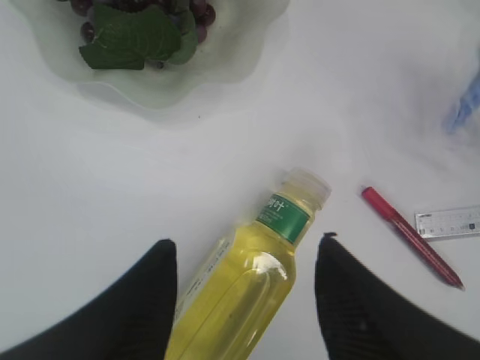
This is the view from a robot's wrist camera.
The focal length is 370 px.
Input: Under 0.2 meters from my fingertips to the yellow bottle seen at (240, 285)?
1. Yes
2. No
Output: 1
